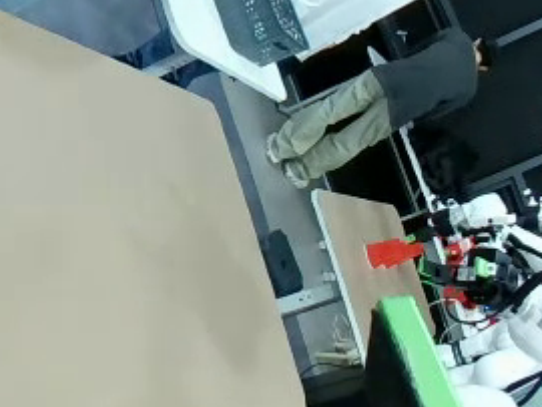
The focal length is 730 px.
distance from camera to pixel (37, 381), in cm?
roughly 65.6cm
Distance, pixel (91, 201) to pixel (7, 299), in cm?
roughly 21.8cm
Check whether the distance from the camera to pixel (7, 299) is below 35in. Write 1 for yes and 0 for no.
1
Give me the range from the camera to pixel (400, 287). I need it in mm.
roughly 2636mm
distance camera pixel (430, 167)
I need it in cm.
roughly 405.5cm
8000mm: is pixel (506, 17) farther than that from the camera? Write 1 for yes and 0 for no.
0
